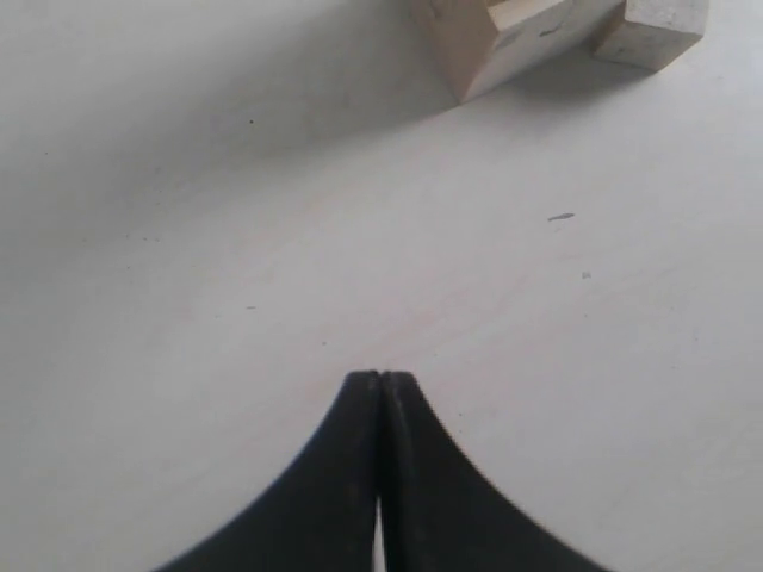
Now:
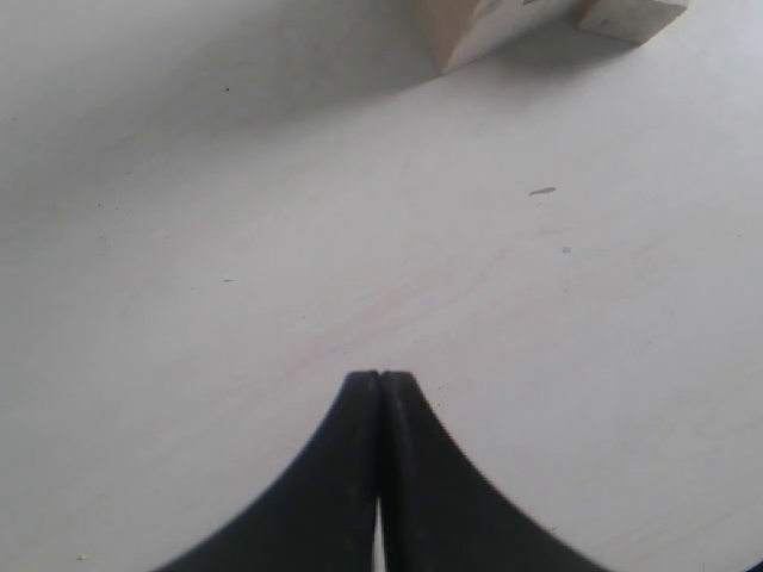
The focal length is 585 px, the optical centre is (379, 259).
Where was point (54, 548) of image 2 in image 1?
out of view
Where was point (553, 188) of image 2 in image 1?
[572, 214]
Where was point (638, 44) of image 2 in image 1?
[654, 71]
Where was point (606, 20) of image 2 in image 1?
[622, 49]
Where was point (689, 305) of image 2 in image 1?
[711, 331]
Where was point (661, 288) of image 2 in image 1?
[682, 314]
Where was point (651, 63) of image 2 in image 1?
[668, 90]
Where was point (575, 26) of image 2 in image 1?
[591, 55]
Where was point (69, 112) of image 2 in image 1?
[100, 144]
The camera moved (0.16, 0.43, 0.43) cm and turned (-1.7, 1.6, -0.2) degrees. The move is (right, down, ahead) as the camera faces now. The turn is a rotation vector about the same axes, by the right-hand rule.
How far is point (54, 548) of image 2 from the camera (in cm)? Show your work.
Same point in image 1: out of view, so can't triangulate
Depth ≈ 27.1 cm
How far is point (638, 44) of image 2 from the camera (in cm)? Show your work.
Same point in image 1: (654, 71)
Lens distortion: small
Without the rotation = (654, 71) rotated by (1.7, -1.6, 0.2) degrees = (638, 55)
Parallax in y = 55 − 44 = 11 px
Pixels from centre = 55 − 259 = -204 px
Depth = (focal length × move down − pixels from centre × move ahead) ÷ parallax = (585 × 0.43 − (-204) × 0.43) ÷ 11 = (251.55 − (-87.72)) ÷ 11 = 339.27 ÷ 11 = 30.8 cm
